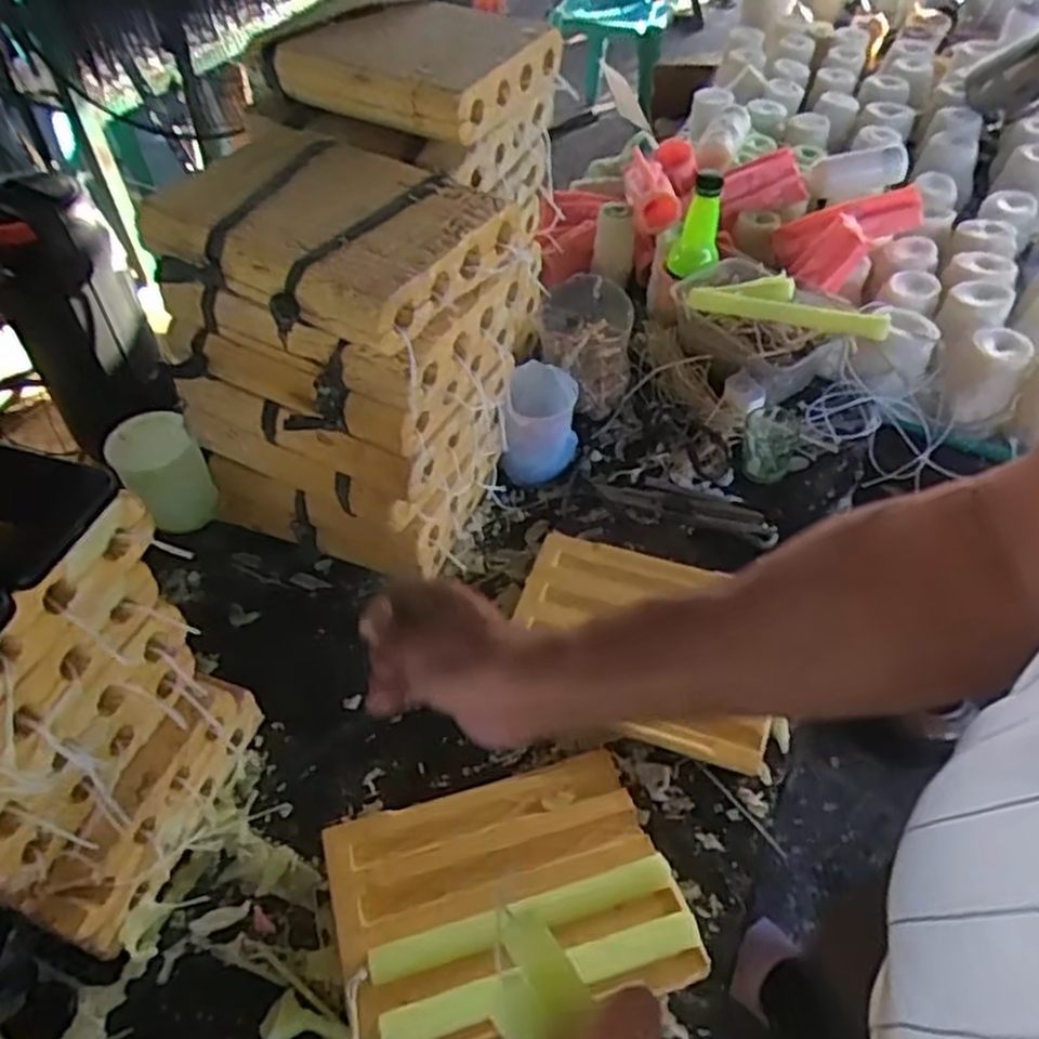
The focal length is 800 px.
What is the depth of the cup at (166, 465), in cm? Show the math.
Opposite edges: (133, 417), (196, 531)
True span ≈ 12.2 cm
Span in pixels = √((196 - 133)² + (531 - 417)²) = 130 px
Depth = focal length · true span / span in pixels = 800 · 12.2 / 130 = 75.1 cm
